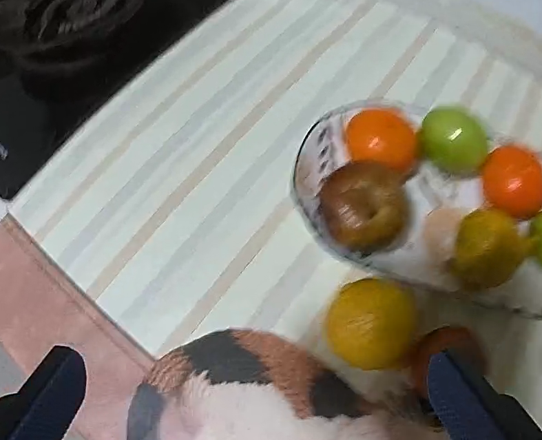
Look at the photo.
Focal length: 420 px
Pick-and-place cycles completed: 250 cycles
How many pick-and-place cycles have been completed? 250 cycles
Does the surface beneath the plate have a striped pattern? Yes, it is striped.
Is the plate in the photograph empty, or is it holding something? The plate is holding several pieces of fruit.
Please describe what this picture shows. The picture shows a plate of colourful fruit on a pale striped surface, with more round items beside it, a patchy white, brown and black object in the foreground, and dark gripper tips at the lower edge.
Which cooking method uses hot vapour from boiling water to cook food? Steaming
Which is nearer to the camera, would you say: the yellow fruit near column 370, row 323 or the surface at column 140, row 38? the yellow fruit near column 370, row 323
